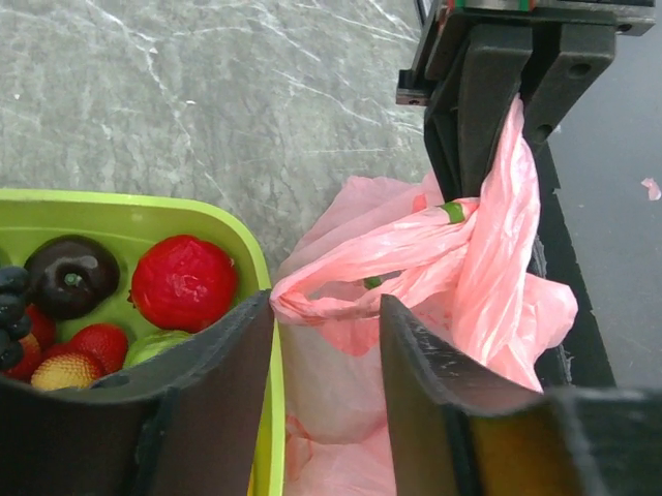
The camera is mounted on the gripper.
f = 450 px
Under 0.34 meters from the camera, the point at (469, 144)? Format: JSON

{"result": true}

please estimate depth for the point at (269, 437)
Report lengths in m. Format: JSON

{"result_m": 0.290}

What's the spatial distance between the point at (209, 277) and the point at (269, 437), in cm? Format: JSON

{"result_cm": 11.8}

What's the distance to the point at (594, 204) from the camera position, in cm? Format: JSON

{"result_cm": 51.7}

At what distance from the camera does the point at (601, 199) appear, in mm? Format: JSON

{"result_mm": 522}

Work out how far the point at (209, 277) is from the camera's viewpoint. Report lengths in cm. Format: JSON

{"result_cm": 32.5}

